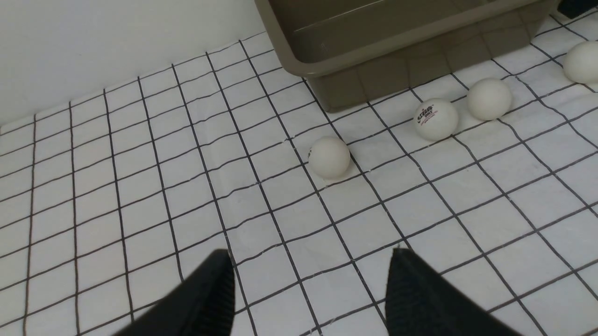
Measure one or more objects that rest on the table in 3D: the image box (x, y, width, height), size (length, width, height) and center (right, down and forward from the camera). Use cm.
white ping pong ball: [308, 137, 42, 42]; [3.7, 2.7, 3.6]; [3.0, -0.6, 39.8] cm
white ping pong ball: [413, 98, 45, 43]; [3.8, 2.7, 3.8]; [12.9, -4.2, 40.2] cm
white ping pong ball: [467, 78, 46, 42]; [3.4, 3.3, 3.3]; [18.3, -6.2, 40.8] cm

